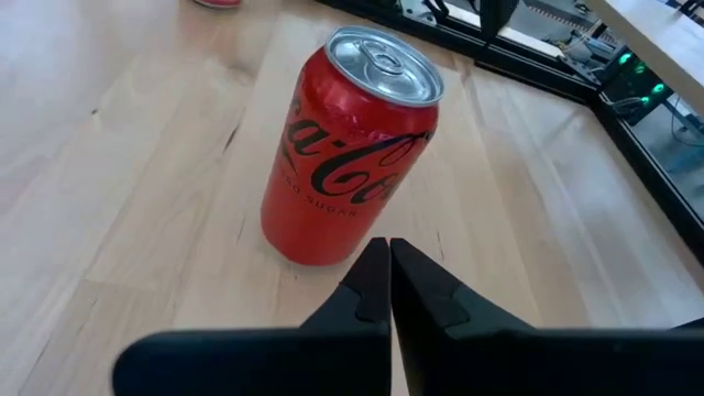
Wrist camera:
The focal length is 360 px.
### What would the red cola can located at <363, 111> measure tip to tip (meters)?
approximately 0.119 meters

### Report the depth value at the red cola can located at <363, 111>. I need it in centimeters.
approximately 12.6 centimeters

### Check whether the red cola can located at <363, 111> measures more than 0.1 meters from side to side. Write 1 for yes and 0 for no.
0

